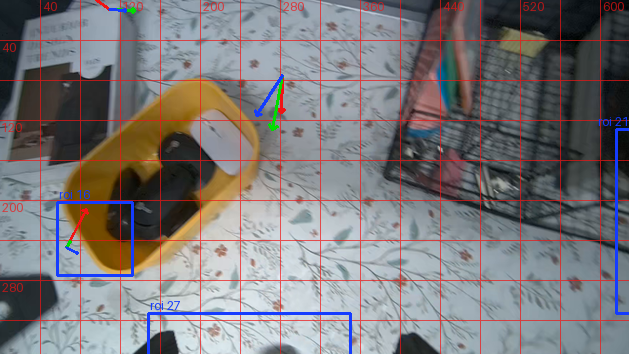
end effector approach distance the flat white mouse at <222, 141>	11.8 inches
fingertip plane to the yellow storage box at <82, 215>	8.6 inches
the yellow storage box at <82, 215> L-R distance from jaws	left 10.8 inches
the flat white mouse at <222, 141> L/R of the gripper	left
